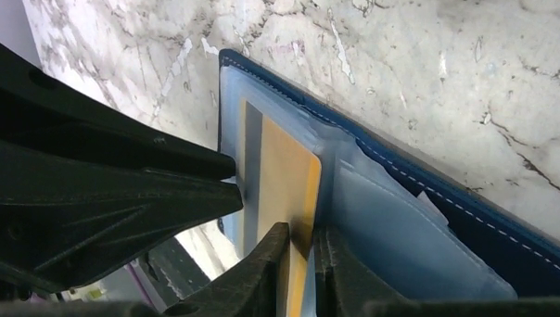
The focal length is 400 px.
Prompt: Please tell me the depth of the surface at x=219, y=308 as seen from the camera. Use cm.
Response: 7.2

Prompt: Give me the depth of the surface at x=554, y=100. Use cm.
Response: 7.9

Prompt: how much farther is the surface at x=21, y=34 compared to the surface at x=55, y=11
Use cm.
Response: 17.7

Prompt: Is the surface at x=219, y=226 at less than 50 centimetres from the camera? Return a boolean.
Response: True

Prompt: the surface at x=346, y=137 vs the surface at x=499, y=8, which is further away
Response: surface at x=346, y=137

Prompt: Not the pixel distance, the real one: how far is the surface at x=219, y=308 from the surface at x=55, y=11 (cm)?
Response: 44.8

